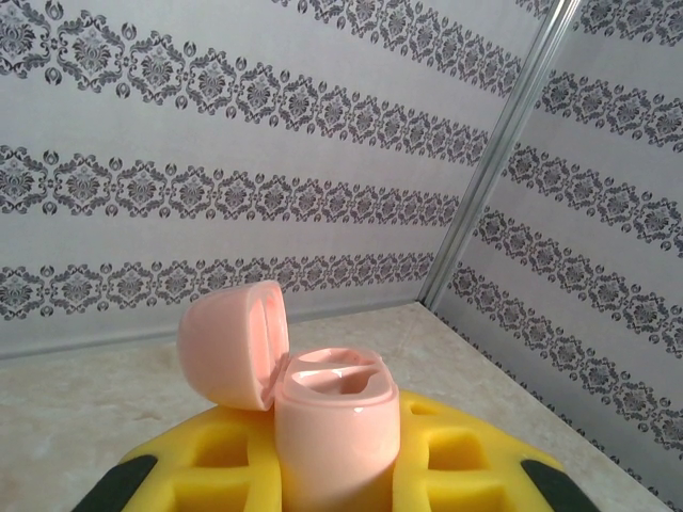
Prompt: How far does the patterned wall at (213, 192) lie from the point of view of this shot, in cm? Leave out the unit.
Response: 54.1

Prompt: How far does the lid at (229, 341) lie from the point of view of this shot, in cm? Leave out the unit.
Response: 6.6

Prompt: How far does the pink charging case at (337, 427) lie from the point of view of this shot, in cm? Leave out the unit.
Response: 5.9

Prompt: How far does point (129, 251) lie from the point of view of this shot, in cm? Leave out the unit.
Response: 51.5

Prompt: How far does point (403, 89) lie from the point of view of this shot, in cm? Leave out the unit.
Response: 63.3

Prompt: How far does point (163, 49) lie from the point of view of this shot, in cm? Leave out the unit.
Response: 42.7

